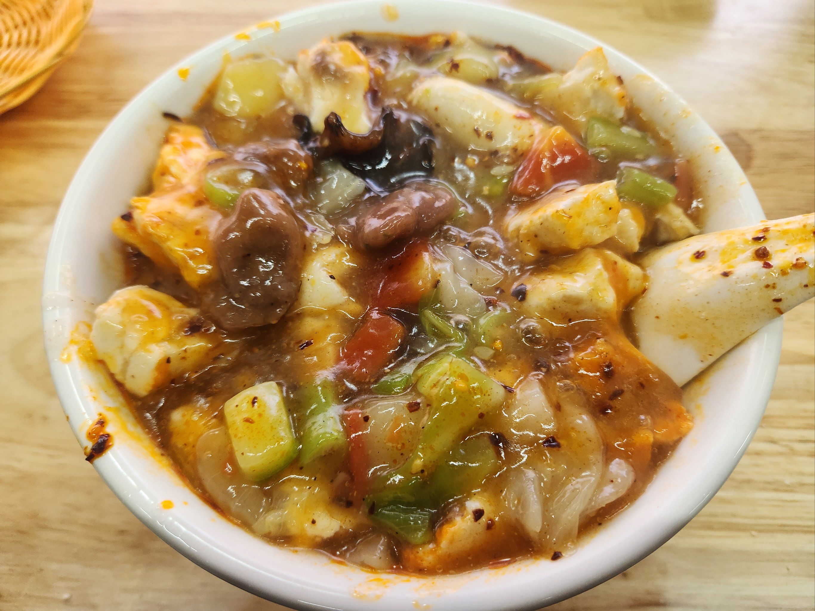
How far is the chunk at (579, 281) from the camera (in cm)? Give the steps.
Opposite edges: (511, 290), (645, 281)
Physical size ≈ 3.8 cm
Size in pixels = sqrt((645 - 511)^2 + (290 - 281)^2) = 134 px
Focal length ≈ 540 px
Distance from the camera = focal length * physical size / size in pixels = 540 * 3.8 / 134 = 15.3 cm
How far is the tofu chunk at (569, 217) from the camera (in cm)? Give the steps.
Opposite edges: (503, 230), (621, 208)
Physical size ≈ 3.5 cm
Size in pixels = sqrt((621 - 503)^2 + (230 - 208)^2) = 120 px
Distance from the camera = focal length * physical size / size in pixels = 540 * 3.5 / 120 = 15.8 cm
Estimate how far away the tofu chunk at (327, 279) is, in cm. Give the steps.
Opposite edges: (335, 242), (335, 309)
Physical size ≈ 1.9 cm
Size in pixels = 309 - 242 = 67 px
Distance from the camera = focal length * physical size / size in pixels = 540 * 1.9 / 67 = 15.3 cm
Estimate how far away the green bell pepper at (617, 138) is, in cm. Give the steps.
Opposite edges: (586, 132), (655, 153)
Physical size ≈ 2.4 cm
Size in pixels = sqrt((655 - 586)^2 + (153 - 132)^2) = 72 px
Distance from the camera = focal length * physical size / size in pixels = 540 * 2.4 / 72 = 18.0 cm
